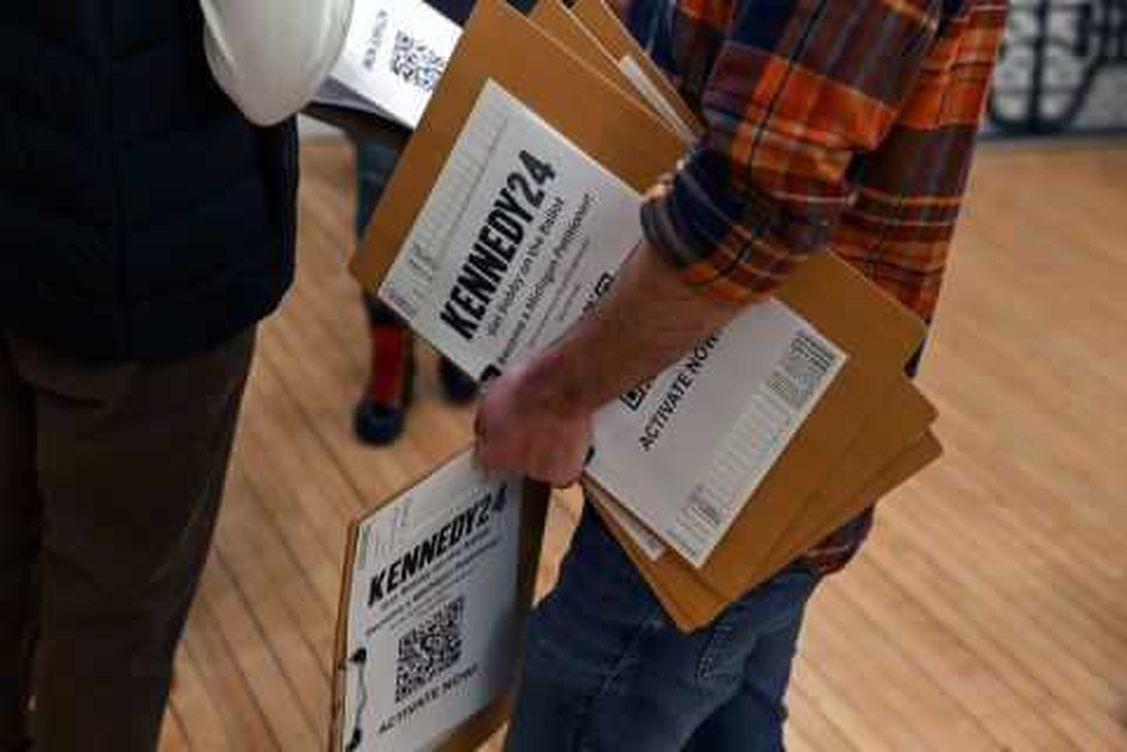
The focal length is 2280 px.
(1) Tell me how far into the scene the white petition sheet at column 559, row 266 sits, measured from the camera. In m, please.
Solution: 1.913 m
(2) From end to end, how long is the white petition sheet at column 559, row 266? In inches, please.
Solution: 14.6 in
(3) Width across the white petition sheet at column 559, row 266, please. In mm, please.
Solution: 198 mm
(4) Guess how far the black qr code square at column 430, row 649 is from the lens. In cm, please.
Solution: 213.9 cm
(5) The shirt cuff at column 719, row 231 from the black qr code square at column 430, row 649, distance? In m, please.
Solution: 0.626 m
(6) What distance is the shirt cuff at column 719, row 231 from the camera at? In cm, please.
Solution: 169.0 cm
